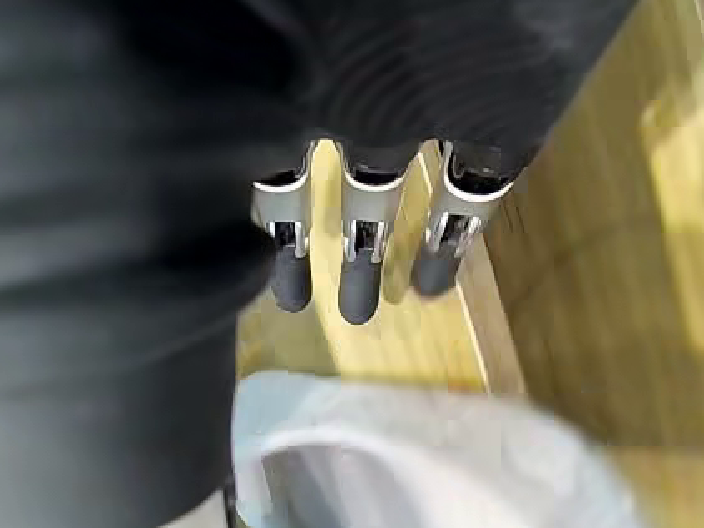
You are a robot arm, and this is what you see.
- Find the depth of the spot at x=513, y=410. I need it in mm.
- 147 mm
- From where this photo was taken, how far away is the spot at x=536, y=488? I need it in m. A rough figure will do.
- 0.13 m
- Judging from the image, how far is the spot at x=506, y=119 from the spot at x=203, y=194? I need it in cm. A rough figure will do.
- 5 cm
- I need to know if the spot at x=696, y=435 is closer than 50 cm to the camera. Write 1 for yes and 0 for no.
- 1
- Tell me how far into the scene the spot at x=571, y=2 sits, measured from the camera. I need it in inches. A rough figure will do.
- 2 in
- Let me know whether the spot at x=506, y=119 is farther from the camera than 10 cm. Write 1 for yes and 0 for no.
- 0
